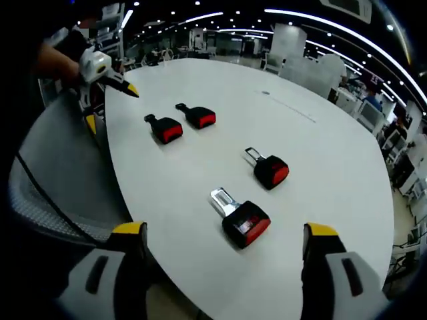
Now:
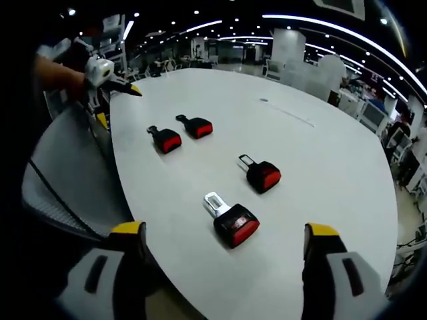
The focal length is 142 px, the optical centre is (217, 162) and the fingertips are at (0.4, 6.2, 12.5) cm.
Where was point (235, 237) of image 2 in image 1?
[247, 236]
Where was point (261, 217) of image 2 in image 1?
[271, 215]
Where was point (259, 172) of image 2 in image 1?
[268, 167]
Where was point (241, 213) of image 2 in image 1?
[252, 211]
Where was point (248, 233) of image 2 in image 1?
[259, 232]
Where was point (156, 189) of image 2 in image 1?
[155, 183]
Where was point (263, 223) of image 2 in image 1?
[274, 221]
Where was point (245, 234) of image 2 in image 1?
[257, 233]
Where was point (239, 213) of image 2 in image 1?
[250, 210]
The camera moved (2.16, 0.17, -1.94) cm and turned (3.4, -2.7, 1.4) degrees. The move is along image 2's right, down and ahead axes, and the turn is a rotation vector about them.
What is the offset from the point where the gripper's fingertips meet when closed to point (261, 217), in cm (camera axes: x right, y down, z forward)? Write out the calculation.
Same point in image 1: (271, 215)
Lens distortion: small
Without the rotation = (271, 215) rotated by (-3.4, 2.7, -1.4) degrees = (282, 225)
Parallax in x = 282 - 261 = 21 px
Pixels from centre = 282 - 217 = 65 px
Depth = (focal length × move right - pixels from centre × move ahead) / parallax = (142 × 2.16 - 65 × (-1.94)) / 21 = (306.72 - (-126.1)) / 21 = 432.82 / 21 = 20.6 cm
Right of the camera ≈ 6.9 cm
Down from the camera ≈ 8.7 cm
From the fingertips = (right, down, depth) - fingertips = (6.9, 8.7, 20.6) - (0.4, 6.2, 12.5) = (6.5, 2.5, 8.1) cm
Between the fingers? no
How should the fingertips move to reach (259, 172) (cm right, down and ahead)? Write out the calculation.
Same point in image 1: (268, 167)
Lens distortion: too large to triangulate
Depth ≈ 22.8 cm
Right of the camera ≈ 6.9 cm
Down from the camera ≈ 1.6 cm
From the fingertips = (right, down, depth) - fingertips = (6.9, 1.6, 22.8) - (0.4, 6.2, 12.5) = (6.5, -4.6, 10.3) cm
Between the fingers? no
